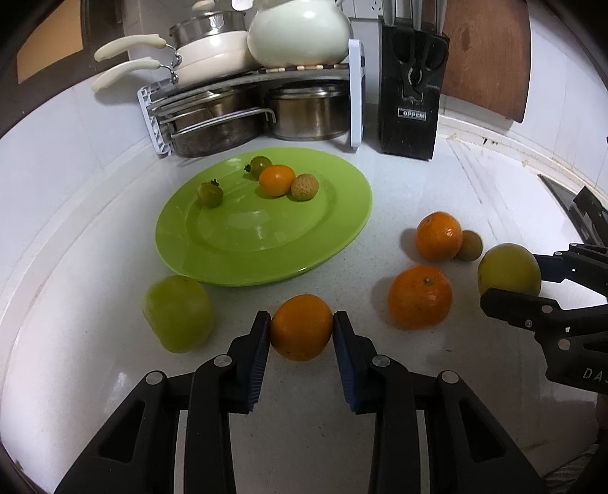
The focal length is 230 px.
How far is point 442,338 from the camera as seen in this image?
0.428 feet

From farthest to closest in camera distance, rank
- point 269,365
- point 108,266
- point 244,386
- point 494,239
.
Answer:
point 108,266, point 494,239, point 269,365, point 244,386

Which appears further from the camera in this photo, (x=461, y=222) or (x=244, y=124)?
(x=244, y=124)

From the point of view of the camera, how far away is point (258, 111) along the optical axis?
318 millimetres

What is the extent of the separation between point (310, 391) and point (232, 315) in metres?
0.075

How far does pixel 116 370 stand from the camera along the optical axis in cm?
12.6

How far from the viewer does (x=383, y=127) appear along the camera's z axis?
283mm

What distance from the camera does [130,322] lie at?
156 mm

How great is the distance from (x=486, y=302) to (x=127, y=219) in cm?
40.3

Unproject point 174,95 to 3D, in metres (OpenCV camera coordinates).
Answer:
(-0.217, -0.278, 0.283)

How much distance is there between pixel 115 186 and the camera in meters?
0.318

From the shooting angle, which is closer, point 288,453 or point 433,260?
point 288,453

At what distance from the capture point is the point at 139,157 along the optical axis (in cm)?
35.5

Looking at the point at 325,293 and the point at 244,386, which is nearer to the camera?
the point at 244,386

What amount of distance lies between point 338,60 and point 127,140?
409 millimetres

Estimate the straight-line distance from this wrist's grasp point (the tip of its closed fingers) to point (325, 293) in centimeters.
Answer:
3.9

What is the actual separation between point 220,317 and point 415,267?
0.446 feet

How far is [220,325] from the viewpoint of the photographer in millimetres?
153

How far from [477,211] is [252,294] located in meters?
0.260

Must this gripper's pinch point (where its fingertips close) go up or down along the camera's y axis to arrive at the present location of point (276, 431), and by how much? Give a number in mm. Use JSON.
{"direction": "down", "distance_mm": 63}

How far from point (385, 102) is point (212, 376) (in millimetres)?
350

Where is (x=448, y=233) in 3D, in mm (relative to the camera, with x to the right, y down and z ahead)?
(109, -18, 149)

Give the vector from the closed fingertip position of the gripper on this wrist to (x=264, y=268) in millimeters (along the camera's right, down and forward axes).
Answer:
(-26, -27, 34)

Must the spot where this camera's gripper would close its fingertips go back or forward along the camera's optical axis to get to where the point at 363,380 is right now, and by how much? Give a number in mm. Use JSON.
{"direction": "back", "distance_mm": 62}

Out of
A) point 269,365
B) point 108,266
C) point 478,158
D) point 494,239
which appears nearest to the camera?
point 269,365

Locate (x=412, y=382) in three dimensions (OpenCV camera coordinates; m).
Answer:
(0.038, 0.043, 0.067)

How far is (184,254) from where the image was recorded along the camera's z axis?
0.180 meters
